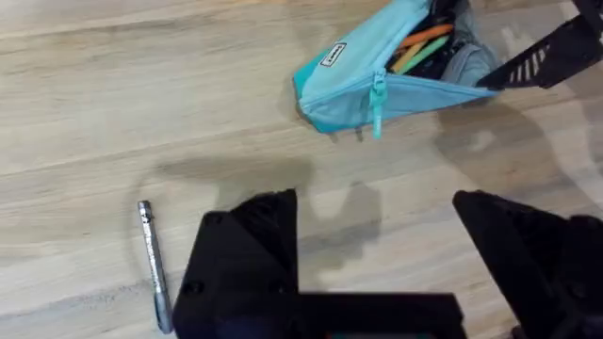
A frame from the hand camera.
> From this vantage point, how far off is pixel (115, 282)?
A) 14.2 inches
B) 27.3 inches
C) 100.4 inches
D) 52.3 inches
A) 14.2 inches
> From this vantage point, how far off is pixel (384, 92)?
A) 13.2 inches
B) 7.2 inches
A) 13.2 inches
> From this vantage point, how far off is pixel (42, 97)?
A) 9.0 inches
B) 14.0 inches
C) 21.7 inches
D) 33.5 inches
B) 14.0 inches
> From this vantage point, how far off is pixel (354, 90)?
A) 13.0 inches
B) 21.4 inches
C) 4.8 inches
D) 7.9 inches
A) 13.0 inches
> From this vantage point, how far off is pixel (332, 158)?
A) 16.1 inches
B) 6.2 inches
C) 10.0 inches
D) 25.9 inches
A) 16.1 inches
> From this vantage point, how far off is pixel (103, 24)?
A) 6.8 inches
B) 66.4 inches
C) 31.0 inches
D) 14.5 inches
D) 14.5 inches
